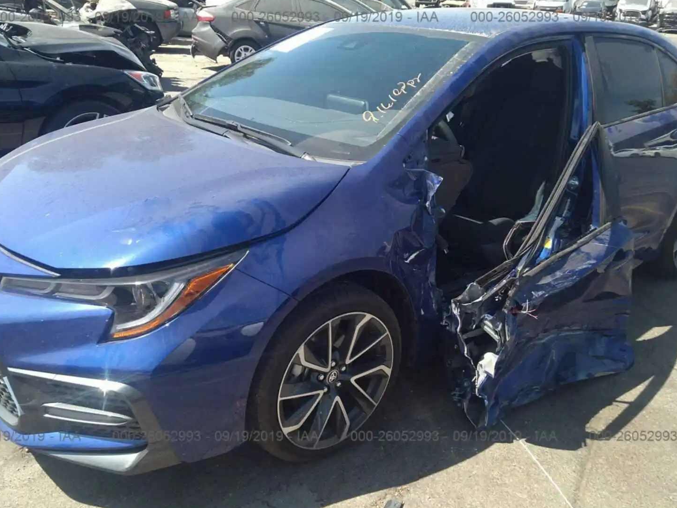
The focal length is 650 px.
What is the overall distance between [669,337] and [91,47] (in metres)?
5.59

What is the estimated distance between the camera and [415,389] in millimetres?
3265

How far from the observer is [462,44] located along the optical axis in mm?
3128

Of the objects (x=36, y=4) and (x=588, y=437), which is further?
(x=36, y=4)

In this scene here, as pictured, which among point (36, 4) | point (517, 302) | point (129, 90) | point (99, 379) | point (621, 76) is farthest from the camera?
point (36, 4)

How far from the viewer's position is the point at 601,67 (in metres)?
3.55

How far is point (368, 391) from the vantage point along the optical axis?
2.77 metres

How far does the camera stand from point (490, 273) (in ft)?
9.50

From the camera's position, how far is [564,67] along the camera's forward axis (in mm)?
3481

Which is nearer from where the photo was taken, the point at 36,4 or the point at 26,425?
the point at 26,425

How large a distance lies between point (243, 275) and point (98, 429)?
70 cm

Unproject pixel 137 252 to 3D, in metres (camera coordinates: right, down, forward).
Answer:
(-0.66, 0.00, 2.15)

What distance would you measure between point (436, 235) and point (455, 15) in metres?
1.43

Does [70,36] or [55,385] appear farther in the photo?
[70,36]

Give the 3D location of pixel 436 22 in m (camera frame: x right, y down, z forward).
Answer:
(0.51, -1.22, 3.45)

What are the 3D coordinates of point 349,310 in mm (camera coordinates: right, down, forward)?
(43, 218, 2510)

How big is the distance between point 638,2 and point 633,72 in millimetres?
32510

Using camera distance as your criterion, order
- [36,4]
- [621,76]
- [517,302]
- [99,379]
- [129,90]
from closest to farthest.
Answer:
[99,379]
[517,302]
[621,76]
[129,90]
[36,4]

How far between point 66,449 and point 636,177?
10.4 ft

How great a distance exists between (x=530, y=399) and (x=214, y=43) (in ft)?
36.4

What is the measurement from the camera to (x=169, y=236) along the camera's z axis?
2.19 m

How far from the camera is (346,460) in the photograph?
9.02 ft

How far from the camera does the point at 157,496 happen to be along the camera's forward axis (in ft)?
8.23
